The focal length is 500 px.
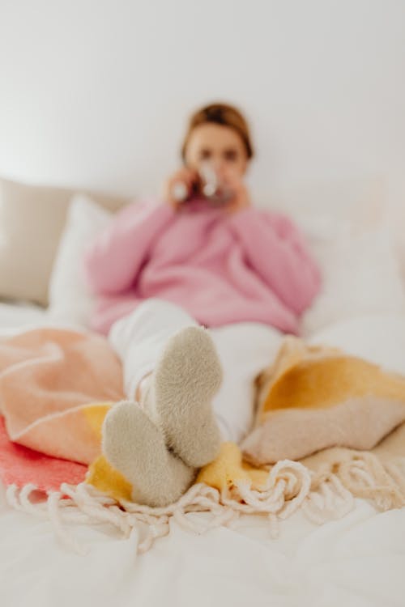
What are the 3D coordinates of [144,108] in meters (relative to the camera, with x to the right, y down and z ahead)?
(-0.17, -0.58, 1.49)

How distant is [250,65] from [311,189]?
394 mm

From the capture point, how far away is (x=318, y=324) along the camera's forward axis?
1.03 meters

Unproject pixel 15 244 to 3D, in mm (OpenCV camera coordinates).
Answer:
(-450, -144, 1200)

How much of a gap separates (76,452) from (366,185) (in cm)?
114

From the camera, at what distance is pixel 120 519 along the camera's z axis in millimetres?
473

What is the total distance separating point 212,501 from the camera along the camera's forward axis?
1.63 feet

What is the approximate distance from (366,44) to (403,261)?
0.60 meters

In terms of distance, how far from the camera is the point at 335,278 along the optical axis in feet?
3.64

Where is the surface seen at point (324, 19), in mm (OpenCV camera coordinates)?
(330, -771, 1348)

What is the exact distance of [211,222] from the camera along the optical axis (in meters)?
1.16

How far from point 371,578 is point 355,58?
1347mm

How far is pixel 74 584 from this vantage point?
1.24 feet

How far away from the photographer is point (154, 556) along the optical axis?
17.0 inches

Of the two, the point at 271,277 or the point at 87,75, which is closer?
the point at 271,277

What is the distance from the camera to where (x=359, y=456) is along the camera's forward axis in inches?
21.6

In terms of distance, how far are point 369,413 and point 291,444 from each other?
102 millimetres

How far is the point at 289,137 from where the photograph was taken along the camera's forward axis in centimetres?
145

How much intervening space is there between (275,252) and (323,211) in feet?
1.44

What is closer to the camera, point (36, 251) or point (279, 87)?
point (36, 251)

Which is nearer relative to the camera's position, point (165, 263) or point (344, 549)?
point (344, 549)

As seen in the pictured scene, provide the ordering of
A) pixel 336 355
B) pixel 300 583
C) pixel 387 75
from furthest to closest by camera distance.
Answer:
pixel 387 75 > pixel 336 355 > pixel 300 583

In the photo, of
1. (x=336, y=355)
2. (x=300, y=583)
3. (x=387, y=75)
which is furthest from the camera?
(x=387, y=75)
